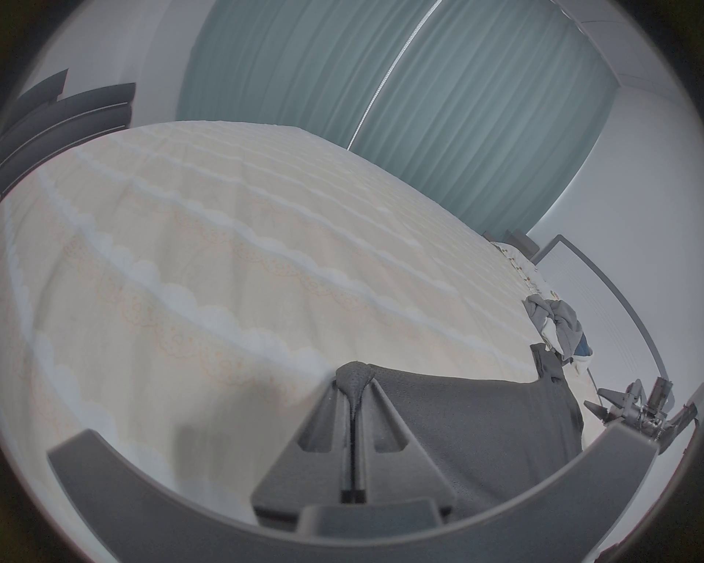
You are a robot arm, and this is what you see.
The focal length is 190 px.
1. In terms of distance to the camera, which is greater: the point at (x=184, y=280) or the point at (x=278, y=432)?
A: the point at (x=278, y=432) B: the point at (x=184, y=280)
B
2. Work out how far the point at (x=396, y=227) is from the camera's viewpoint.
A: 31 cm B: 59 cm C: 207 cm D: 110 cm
A
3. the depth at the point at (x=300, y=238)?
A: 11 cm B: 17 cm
B
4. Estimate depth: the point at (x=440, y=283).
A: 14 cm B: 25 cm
B
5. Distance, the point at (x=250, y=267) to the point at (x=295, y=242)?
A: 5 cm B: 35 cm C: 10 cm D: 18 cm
A
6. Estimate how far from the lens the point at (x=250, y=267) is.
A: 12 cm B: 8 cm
A
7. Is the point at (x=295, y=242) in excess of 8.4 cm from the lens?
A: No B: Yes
B
